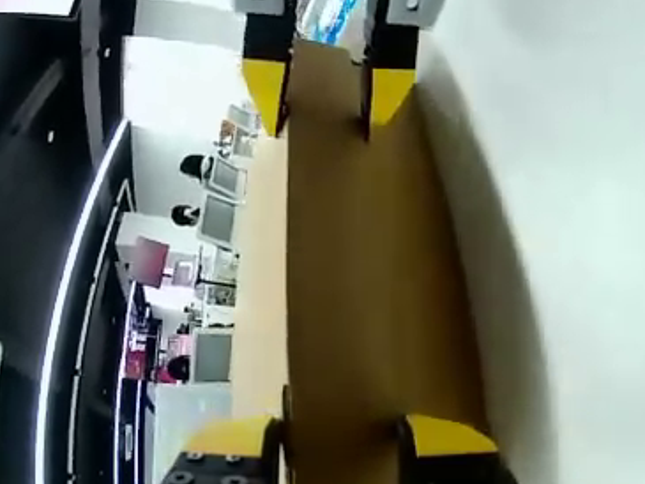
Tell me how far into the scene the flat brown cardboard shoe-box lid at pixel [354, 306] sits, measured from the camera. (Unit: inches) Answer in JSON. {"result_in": 5.3}
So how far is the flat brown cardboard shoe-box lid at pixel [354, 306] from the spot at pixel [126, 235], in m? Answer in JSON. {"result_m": 6.130}
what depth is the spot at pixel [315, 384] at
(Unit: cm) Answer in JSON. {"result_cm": 11.7}
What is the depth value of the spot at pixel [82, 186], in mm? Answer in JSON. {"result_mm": 3889}
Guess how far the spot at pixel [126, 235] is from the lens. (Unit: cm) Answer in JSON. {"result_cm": 539.5}
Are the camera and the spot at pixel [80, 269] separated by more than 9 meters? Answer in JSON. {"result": false}
